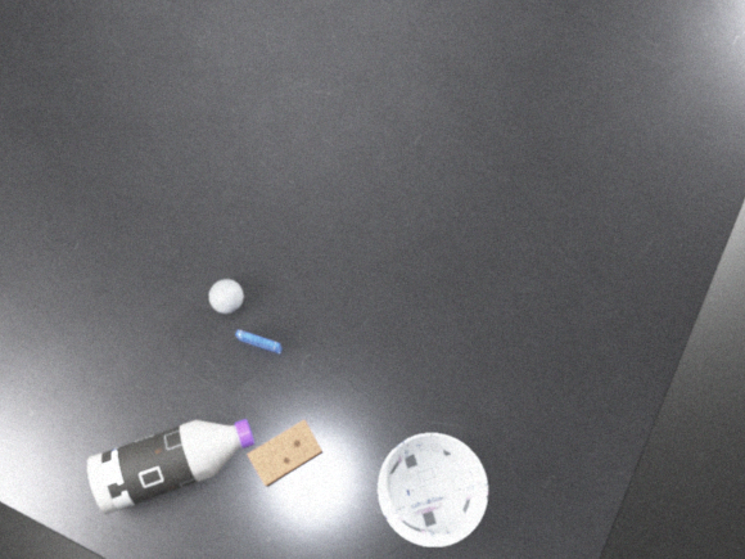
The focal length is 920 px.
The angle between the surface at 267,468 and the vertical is 90 deg.
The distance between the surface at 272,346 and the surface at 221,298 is 8.2 cm.
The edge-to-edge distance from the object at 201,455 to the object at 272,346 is 8.6 cm.
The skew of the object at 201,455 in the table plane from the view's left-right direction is 20 deg.
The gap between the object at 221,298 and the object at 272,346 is 2.6 cm.
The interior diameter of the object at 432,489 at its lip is 11.4 cm.
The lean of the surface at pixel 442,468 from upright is 90 deg.
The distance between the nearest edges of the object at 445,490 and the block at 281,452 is 6.7 cm.
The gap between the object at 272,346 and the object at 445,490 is 17.3 cm.
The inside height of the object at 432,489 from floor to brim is 5.3 cm.
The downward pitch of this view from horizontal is 76 deg.
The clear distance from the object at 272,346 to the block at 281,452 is 8.7 cm.
